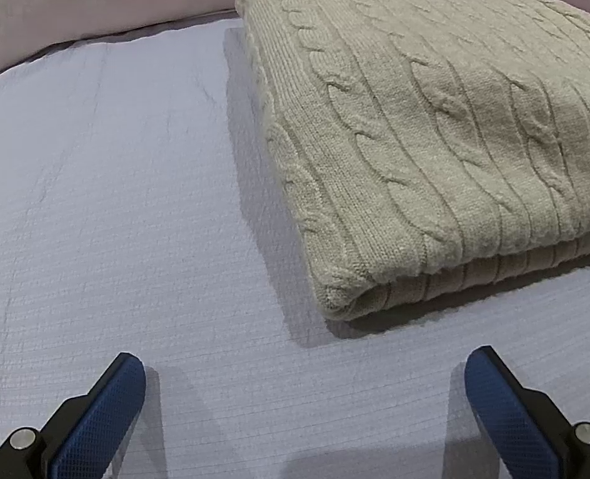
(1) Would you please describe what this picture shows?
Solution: A folded beige knitted item lies on a pale lilac-grey fabric surface, with the two dark blue and black fingers of a gripper visible at the bottom corners.
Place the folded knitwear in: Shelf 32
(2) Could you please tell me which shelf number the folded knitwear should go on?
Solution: The folded knitwear should go on shelf 32.
(3) Which of the spot at pixel (x=218, y=251) or the spot at pixel (x=110, y=187) is the shorter distance from the camera?
Solution: The spot at pixel (x=218, y=251).
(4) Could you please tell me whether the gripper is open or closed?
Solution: It is open.
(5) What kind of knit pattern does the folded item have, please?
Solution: A cable-knit pattern.
(6) The spot at pixel (x=436, y=335) or the spot at pixel (x=332, y=471): which one is farther away from the camera?
Solution: The spot at pixel (x=436, y=335).
(7) Find out if the lilac bed sheet at (x=57, y=227) is farther than 200 millimeters from the camera
Write 1 for yes and 0 for no.
Solution: 0
